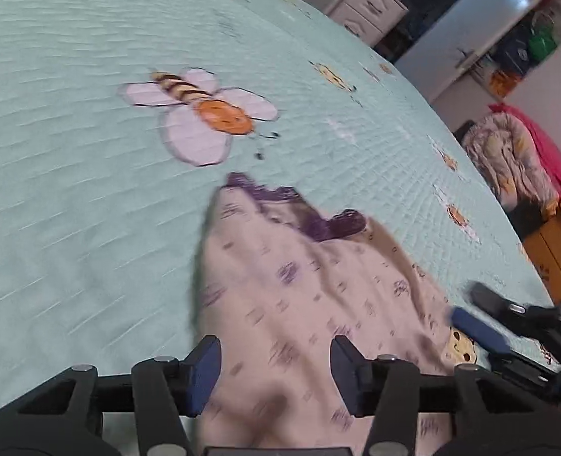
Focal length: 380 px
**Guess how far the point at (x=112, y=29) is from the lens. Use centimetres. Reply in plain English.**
The distance from the camera to the point at (x=112, y=29) is 32.3 cm.

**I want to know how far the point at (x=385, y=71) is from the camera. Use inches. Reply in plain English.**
In camera coordinates, the point at (x=385, y=71) has a depth of 50.9 in.

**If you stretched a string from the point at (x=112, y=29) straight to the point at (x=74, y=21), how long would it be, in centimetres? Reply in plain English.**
Measured in 3D, the distance from the point at (x=112, y=29) to the point at (x=74, y=21) is 4.4 cm.

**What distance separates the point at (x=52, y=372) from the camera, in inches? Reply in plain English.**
From the viewpoint of this photo, the point at (x=52, y=372) is 4.9 in away.

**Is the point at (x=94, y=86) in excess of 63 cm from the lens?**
No.

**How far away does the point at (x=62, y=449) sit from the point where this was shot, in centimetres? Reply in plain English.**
The point at (x=62, y=449) lies at roughly 5.3 cm from the camera.

